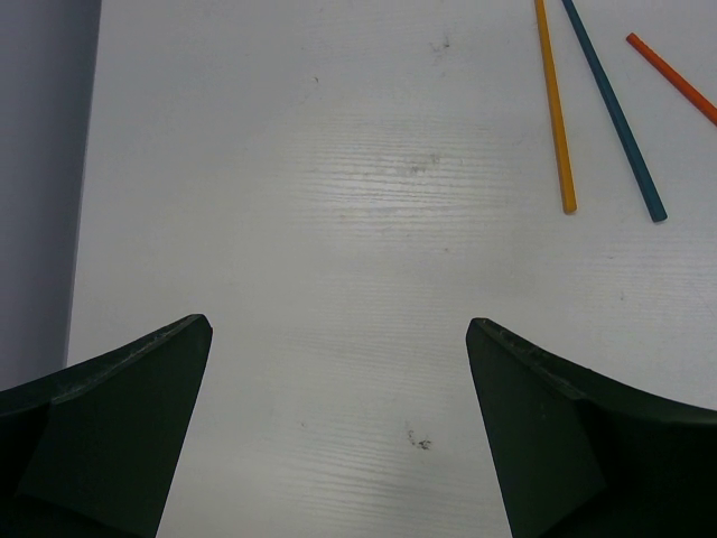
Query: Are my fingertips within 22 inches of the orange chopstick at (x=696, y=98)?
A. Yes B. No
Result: A
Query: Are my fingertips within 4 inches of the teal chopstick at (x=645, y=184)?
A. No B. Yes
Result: A
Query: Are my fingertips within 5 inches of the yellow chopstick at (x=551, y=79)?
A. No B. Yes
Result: A
